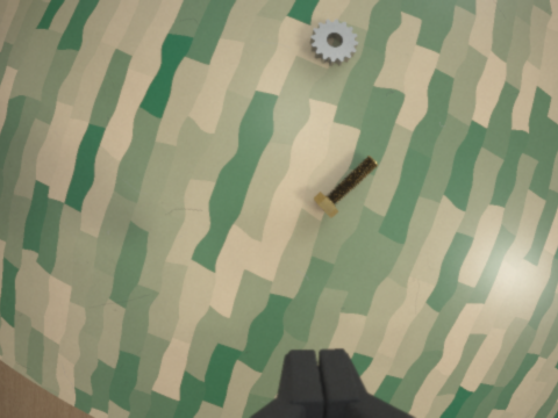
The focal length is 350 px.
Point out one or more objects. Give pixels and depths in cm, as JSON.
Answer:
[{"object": "bolt", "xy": [345, 186], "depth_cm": 17.5}, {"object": "gear", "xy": [338, 35], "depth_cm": 16.9}]

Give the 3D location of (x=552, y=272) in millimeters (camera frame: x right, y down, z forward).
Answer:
(190, 44, 188)

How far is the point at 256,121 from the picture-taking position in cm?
18.1

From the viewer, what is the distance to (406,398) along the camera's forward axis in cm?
19.9

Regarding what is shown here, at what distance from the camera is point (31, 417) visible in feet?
3.68

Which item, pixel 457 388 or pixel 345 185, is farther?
pixel 457 388

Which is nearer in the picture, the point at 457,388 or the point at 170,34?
the point at 170,34

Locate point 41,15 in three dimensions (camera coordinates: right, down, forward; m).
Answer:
(-0.162, -0.132, 0.174)

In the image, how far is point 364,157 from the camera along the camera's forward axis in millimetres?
183

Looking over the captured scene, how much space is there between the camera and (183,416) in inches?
7.98

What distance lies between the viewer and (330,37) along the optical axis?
0.17 m

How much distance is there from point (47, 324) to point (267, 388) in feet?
0.52

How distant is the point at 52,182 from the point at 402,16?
0.23 meters

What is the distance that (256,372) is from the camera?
0.648ft

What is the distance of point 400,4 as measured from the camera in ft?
0.56

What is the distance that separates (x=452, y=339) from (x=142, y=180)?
0.21m

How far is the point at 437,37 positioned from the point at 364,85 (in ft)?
0.19
